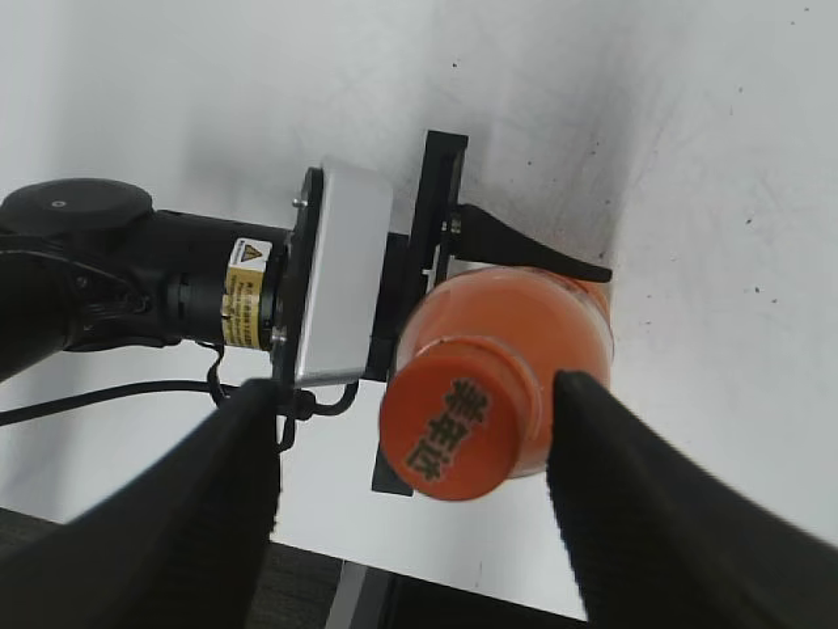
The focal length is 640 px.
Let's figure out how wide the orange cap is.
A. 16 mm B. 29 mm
B
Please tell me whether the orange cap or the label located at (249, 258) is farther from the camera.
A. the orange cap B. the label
B
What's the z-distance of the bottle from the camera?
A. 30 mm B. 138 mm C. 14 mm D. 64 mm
B
